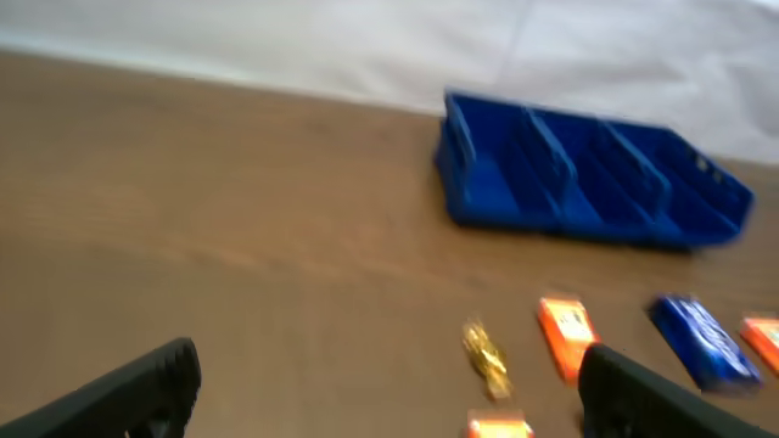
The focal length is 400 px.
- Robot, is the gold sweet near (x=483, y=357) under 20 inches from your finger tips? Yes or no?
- Yes.
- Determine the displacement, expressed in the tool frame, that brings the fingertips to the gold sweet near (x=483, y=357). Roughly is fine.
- Right 2 inches, down 5 inches, forward 5 inches.
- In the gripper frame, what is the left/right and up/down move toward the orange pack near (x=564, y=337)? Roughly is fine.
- Right 5 inches, down 5 inches.
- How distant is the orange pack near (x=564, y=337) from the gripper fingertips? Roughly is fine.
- Approximately 10 inches.
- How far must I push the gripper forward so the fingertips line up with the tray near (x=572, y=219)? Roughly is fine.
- Approximately 11 inches.
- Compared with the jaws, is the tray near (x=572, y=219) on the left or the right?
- Right.
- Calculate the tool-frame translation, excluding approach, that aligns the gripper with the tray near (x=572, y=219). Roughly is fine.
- Right 7 inches, down 4 inches.
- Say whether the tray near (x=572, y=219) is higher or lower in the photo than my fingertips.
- Higher.
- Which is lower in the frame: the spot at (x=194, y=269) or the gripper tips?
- The gripper tips.
